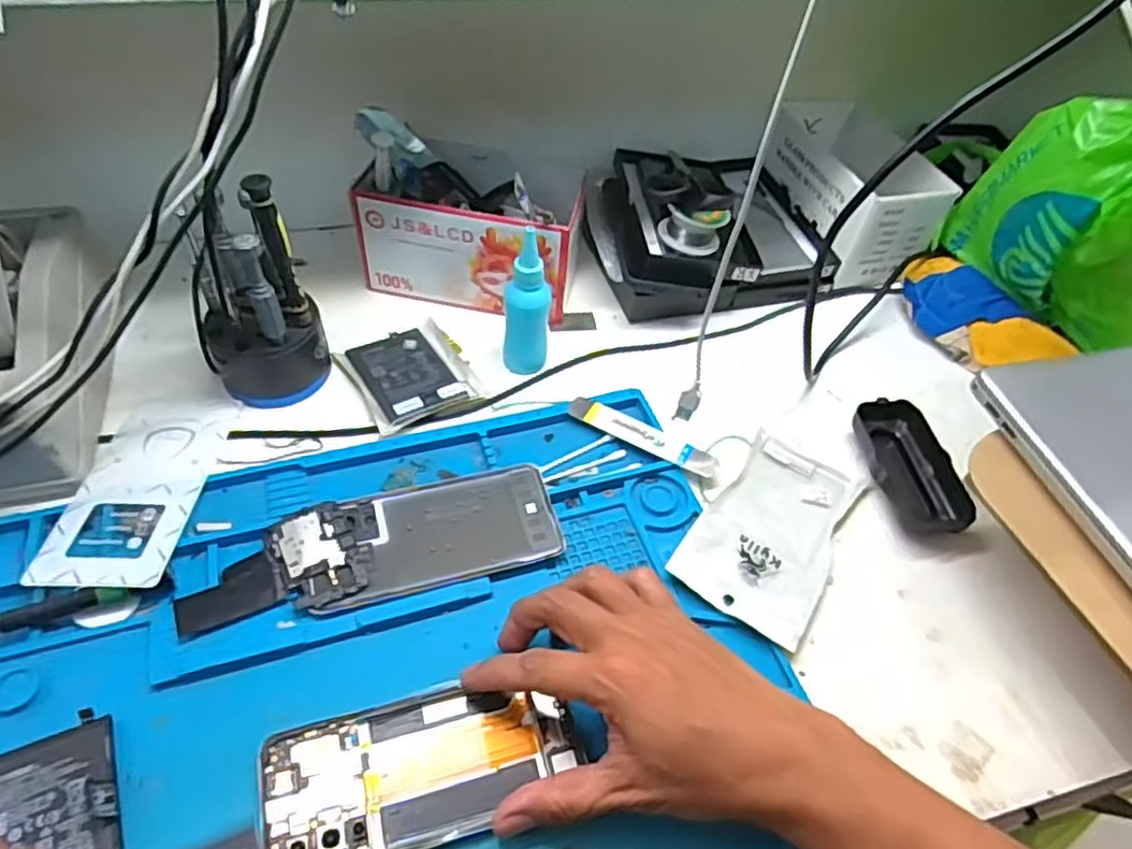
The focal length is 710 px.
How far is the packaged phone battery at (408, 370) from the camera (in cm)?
54.9
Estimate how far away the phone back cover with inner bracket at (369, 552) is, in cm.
44.0
